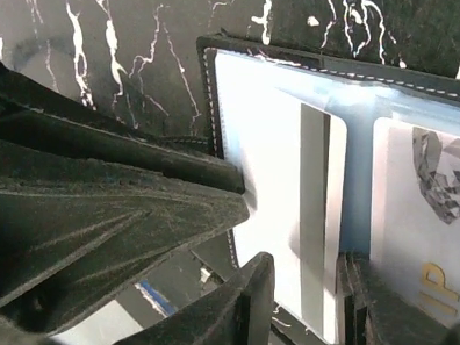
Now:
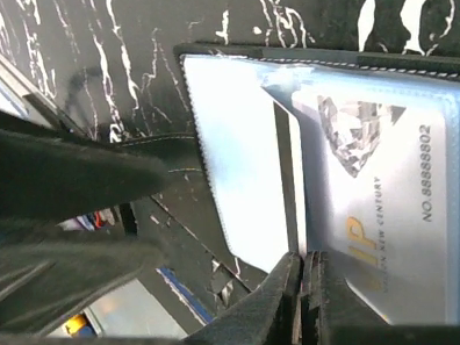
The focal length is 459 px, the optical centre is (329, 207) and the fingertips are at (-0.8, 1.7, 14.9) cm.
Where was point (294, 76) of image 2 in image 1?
[378, 98]
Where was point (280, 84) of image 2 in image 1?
[352, 105]
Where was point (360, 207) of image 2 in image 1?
[448, 255]
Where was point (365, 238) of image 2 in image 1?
[446, 288]
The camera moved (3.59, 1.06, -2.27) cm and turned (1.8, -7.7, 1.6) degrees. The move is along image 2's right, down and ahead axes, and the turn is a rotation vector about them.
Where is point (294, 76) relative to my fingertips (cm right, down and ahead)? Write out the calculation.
Match in image 1: (378, 98)
Lens distortion: small
Corrected for the turn = (378, 98) rotated by (-1.8, 7.7, -1.6) degrees = (438, 109)
Shift in x = 438 - 294 = 144 px
Pixels from centre = 438 - 329 = 109 px
Depth = (focal length * move right - pixels from centre * move ahead) / shift = (459 * 3.59 - 109 * (-2.27)) / 144 = (1647.81 - (-247.43)) / 144 = 1895.24 / 144 = 13.2 cm
Right of the camera = (x - centre x) * depth / focal length = (294 - 329) * 13.2 / 459 = -1.0 cm
Down from the camera = (y - centre y) * depth / focal length = (76 - 207) * 13.2 / 459 = -3.8 cm
From the fingertips = (right, down, depth) - fingertips = (-1.0, -3.8, 13.2) - (-0.8, 1.7, 14.9) = (-0.2, -5.5, -1.7) cm
Would closing now pinch that exact spot? no
